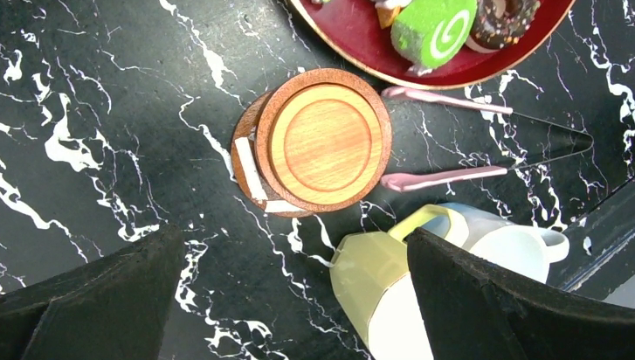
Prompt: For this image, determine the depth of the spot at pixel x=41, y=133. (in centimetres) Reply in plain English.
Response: The camera is separated from the spot at pixel x=41, y=133 by 26.1 centimetres.

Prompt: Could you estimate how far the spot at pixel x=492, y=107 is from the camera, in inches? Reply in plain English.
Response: Looking through the camera, the spot at pixel x=492, y=107 is about 14.4 inches away.

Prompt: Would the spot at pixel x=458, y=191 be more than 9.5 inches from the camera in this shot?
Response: yes

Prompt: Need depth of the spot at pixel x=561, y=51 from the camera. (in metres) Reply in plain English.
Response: Measured from the camera, the spot at pixel x=561, y=51 is 0.379 metres away.

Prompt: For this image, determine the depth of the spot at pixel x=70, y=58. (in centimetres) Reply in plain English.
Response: The distance between the lens and the spot at pixel x=70, y=58 is 25.7 centimetres.

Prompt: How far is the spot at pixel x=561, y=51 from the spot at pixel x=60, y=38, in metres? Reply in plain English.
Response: The straight-line distance between the spot at pixel x=561, y=51 and the spot at pixel x=60, y=38 is 0.436 metres.

